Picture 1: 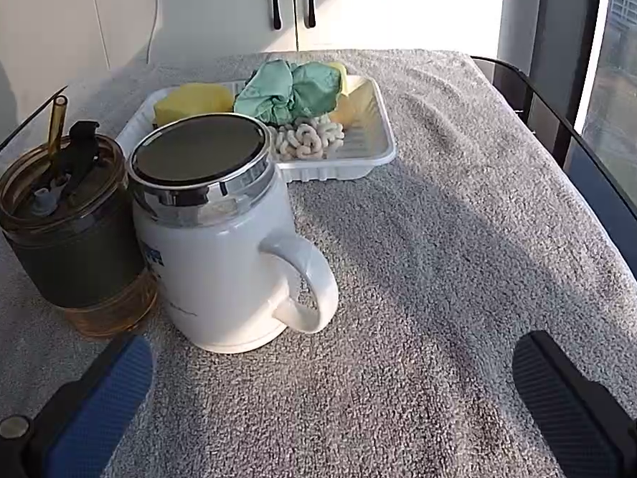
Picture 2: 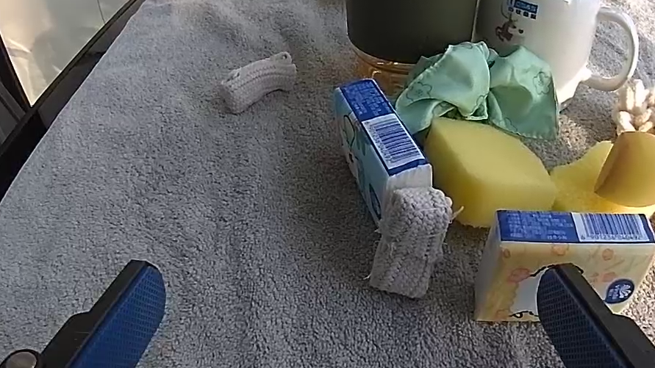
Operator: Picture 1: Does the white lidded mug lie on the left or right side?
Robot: Left.
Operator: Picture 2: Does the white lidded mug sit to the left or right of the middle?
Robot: Right.
